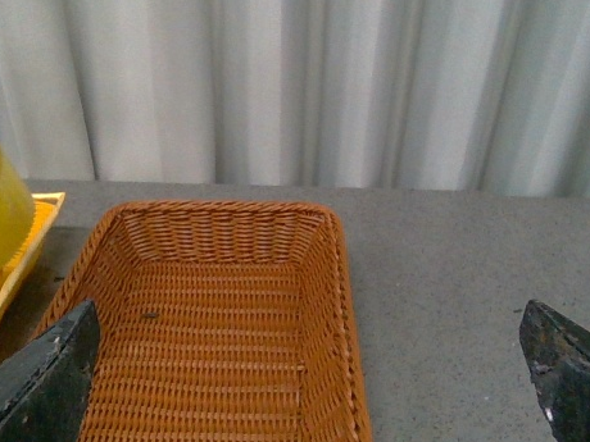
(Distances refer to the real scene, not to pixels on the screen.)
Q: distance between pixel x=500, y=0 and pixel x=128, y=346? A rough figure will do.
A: approx 55 centimeters
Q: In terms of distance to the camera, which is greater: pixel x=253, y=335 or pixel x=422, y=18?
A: It would be pixel x=422, y=18.
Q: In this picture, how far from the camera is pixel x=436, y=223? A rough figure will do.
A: The camera is 65 centimeters from pixel x=436, y=223.
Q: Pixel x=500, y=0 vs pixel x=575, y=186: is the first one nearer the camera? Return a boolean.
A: True
